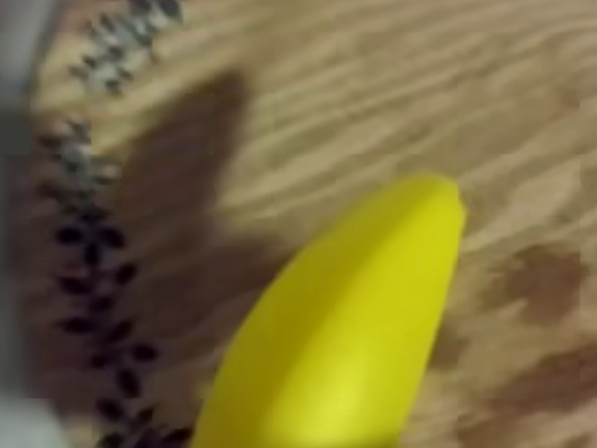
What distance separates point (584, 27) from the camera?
Relative to the camera, point (584, 27) sits at a depth of 23.3 centimeters.
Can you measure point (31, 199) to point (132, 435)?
The segment joining point (31, 199) and point (132, 435) has a length of 8.2 centimeters.
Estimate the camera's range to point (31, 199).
Point (31, 199) appears at a camera distance of 20.6 centimeters.
